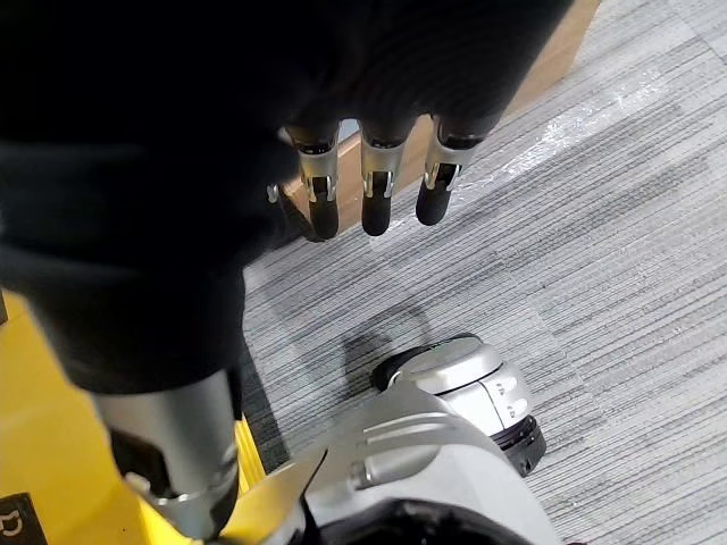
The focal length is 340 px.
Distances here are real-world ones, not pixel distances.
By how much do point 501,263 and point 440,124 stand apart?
19.19 inches

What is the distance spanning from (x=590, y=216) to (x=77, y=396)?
74.4cm

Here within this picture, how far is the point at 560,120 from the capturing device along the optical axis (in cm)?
56.6

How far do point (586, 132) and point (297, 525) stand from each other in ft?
2.227

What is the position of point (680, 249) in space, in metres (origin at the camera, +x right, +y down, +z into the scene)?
(0.485, -0.052, 0.497)

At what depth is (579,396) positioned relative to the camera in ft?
1.632

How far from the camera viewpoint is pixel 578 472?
0.484 meters

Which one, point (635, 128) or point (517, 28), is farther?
point (635, 128)

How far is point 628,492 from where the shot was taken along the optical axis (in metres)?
0.471

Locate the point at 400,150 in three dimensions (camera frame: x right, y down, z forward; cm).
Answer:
(1.9, -5.3, 13.3)

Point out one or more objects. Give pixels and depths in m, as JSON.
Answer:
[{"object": "grey carpet floor", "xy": [613, 227], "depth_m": 0.520}]

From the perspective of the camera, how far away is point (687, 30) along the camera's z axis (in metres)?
0.543

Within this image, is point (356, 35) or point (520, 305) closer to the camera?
point (356, 35)

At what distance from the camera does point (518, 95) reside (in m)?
0.551

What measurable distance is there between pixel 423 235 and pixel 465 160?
453 millimetres

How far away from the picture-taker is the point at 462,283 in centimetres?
54.9

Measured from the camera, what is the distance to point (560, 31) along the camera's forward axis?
47.0 cm
